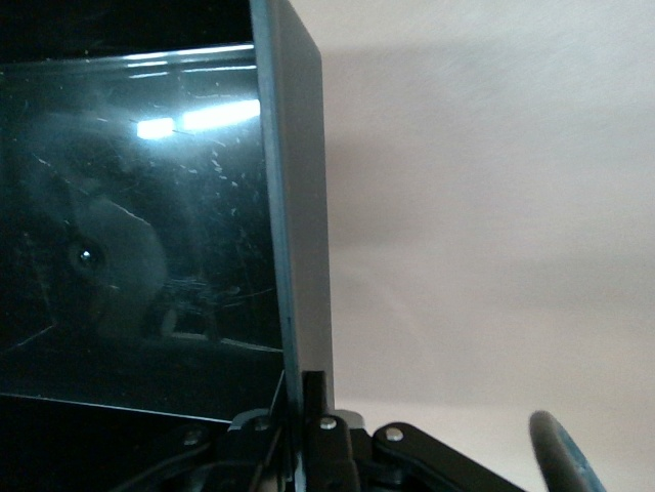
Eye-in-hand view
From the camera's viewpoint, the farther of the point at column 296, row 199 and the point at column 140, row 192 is the point at column 140, row 192.
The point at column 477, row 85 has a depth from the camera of 22.2 centimeters.
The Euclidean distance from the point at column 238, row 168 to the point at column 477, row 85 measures 14.1 centimeters.
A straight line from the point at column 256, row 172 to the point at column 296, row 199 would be 9.4 centimeters long.
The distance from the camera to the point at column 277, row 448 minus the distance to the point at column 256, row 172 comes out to -9.4 centimeters.
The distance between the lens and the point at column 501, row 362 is 28.0 centimeters.
